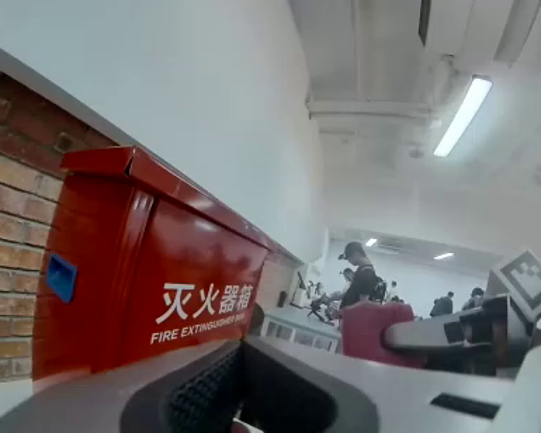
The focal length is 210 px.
what's the gap in depth from the spot at (x=342, y=394) to the spot at (x=255, y=51)
Report lengths in cm. Tell me briefly.

84.7 cm farther.

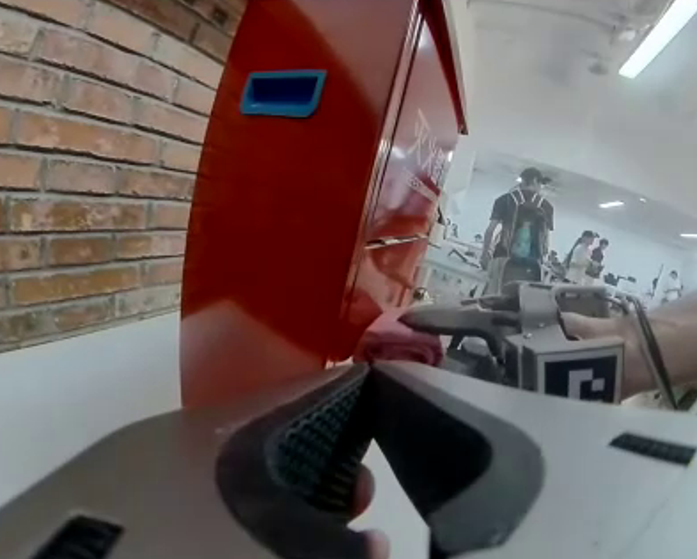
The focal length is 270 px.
what's the gap in depth from the spot at (x=449, y=39) to the spot at (x=511, y=43)
Report lengths in cm. Tell me briefly.

152.8 cm farther.

